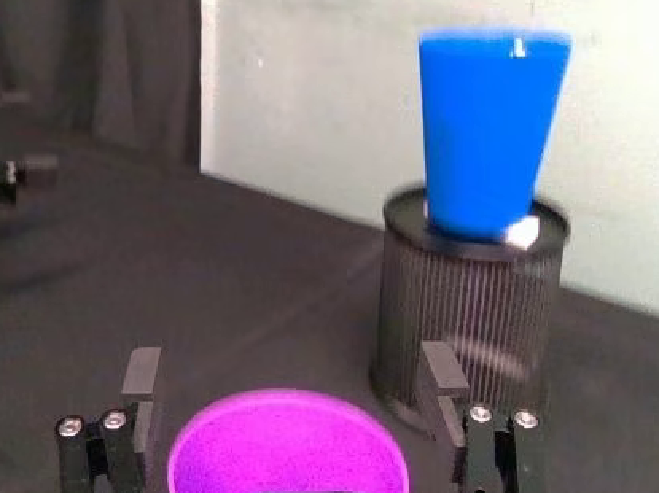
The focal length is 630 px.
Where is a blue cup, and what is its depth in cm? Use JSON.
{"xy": [491, 80], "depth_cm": 24.5}
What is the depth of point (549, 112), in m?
0.256
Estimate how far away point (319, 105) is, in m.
0.907
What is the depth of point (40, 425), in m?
0.295
